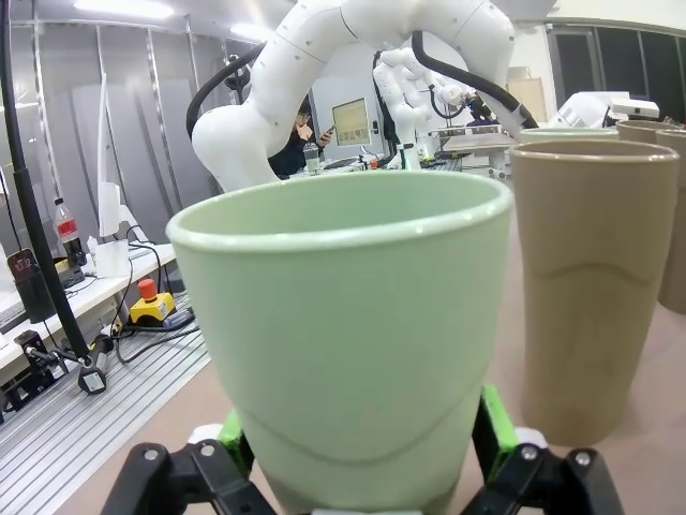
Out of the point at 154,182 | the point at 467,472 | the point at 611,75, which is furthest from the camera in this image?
the point at 611,75

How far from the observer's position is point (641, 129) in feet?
0.99

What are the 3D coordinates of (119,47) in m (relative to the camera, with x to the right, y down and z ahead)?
(-2.177, -2.166, 2.902)

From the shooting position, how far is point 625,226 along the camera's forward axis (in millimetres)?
123

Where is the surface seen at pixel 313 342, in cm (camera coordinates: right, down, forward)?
(-0.4, 1.2, 6.1)

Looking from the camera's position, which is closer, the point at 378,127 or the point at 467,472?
the point at 467,472

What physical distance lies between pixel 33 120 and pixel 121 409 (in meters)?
3.21

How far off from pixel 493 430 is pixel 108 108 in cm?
391.3

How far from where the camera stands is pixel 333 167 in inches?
109.14

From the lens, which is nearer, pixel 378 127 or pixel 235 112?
pixel 235 112

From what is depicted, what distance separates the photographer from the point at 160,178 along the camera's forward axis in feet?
11.91

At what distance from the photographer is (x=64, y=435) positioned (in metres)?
0.46

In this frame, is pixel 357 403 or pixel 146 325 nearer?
pixel 357 403

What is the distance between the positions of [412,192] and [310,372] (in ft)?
0.23

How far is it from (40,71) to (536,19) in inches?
249.39

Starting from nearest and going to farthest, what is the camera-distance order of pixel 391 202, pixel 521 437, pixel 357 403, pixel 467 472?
pixel 357 403, pixel 521 437, pixel 391 202, pixel 467 472

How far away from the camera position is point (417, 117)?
2280 millimetres

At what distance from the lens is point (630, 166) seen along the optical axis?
0.371 feet

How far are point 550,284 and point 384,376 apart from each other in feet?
0.42

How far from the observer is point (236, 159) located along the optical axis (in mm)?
615

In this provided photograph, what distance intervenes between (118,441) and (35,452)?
6.66 inches

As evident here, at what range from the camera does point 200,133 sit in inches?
22.82

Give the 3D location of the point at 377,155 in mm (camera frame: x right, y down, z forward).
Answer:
(327, -1015, 3343)
